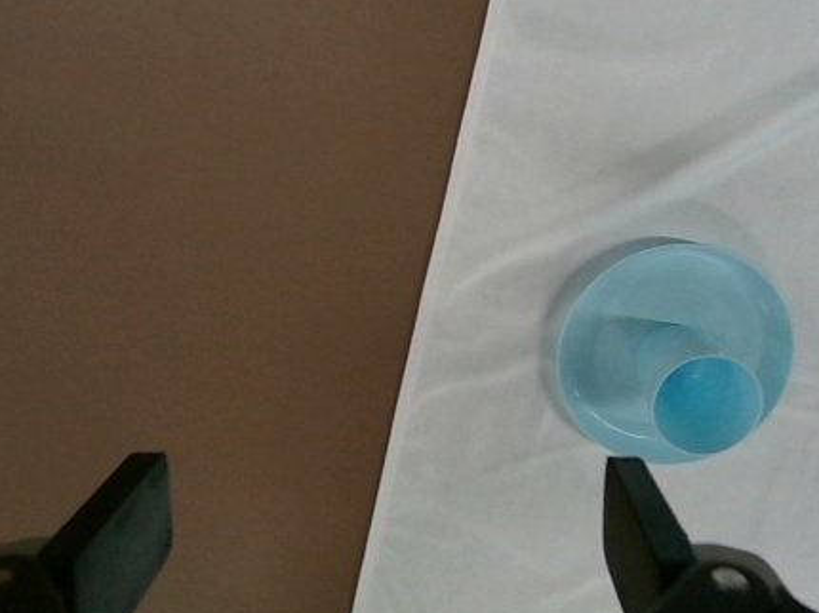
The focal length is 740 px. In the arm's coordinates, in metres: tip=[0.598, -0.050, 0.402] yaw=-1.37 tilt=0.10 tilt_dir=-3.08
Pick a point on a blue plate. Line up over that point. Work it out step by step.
Blue plate: pixel (614, 330)
Going straight down, the gripper lands at: (426, 201)
Error right in the image ≈ 0.146 m
Error up in the image ≈ -0.105 m
Image right, in the arm's axes = (cos(yaw), sin(yaw)) = (cos(-1.37), sin(-1.37)) = (0.199, -0.980)
Image up, in the arm's axes = (-sin(yaw), cos(yaw)) = (0.980, 0.199)
Move = error right × image right + error up × image up = 0.146 × (0.199, -0.980) + (-0.105) × (0.980, 0.199) = (-0.074, -0.164) m
Goal = tip + move = (0.598, -0.050) + (-0.074, -0.164) = (0.524, -0.214) m
Length of the move = √((-0.074)² + (-0.164)²) = 0.180 m
Lined up before moving (within 0.02 m)? 0.180 ≥ 0.02, so no
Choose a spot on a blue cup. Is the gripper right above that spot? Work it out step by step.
Blue cup: pixel (711, 404)
Going straight down, the gripper lands at: (426, 201)
Error right in the image ≈ 0.207 m
Error up in the image ≈ -0.146 m
Image right, in the arm's axes = (cos(yaw), sin(yaw)) = (cos(-1.37), sin(-1.37)) = (0.199, -0.980)
Image up, in the arm's axes = (-sin(yaw), cos(yaw)) = (0.980, 0.199)
Move = error right × image right + error up × image up = 0.207 × (0.199, -0.980) + (-0.146) × (0.980, 0.199) = (-0.102, -0.232) m
Goal = tip + move = (0.598, -0.050) + (-0.102, -0.232) = (0.496, -0.282) m
Length of the move = √((-0.102)² + (-0.232)²) = 0.253 m
Lined up (within 0.02 m)? 0.253 ≥ 0.02, so no
